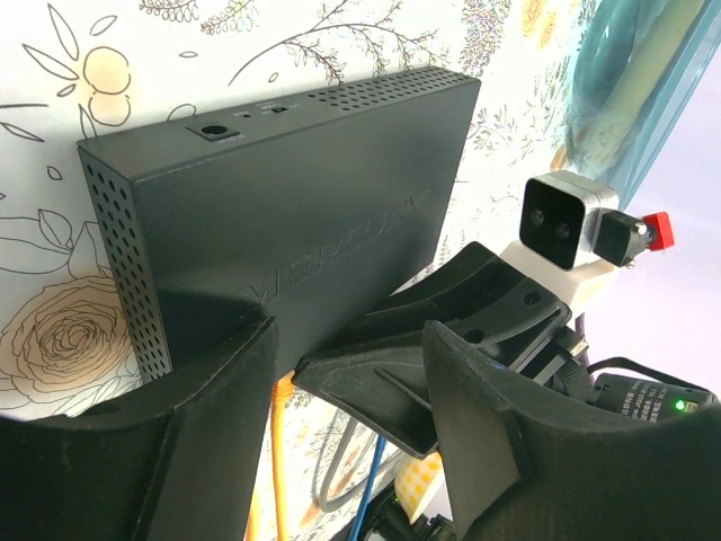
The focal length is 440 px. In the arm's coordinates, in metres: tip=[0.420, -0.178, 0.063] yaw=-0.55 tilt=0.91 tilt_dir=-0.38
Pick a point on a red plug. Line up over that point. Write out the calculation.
Red plug: pixel (659, 222)
Spot straight below the gripper: (298, 297)
Gap right in the picture ≈ 0.149 m
Gap up in the picture ≈ -0.007 m (measured in the arm's xy plane; from this camera angle, the point appears above the landing spot)
Picture right, in the arm's axes = (cos(yaw), sin(yaw)) = (cos(-0.55), sin(-0.55)) = (0.853, -0.523)
Picture up, in the arm's axes = (-sin(yaw), cos(yaw)) = (0.523, 0.853)
Move = gap right · picture right + gap up · picture up = 0.149 · (0.853, -0.523) + (-0.007) · (0.523, 0.853) = (0.123, -0.084) m
New position = tip + move = (0.420, -0.178) + (0.123, -0.084) = (0.543, -0.262) m
Distance to move = √(0.123² + (-0.084)²) = 0.149 m
Lined up before moving (within 0.02 m)? 0.149 ≥ 0.02, so no
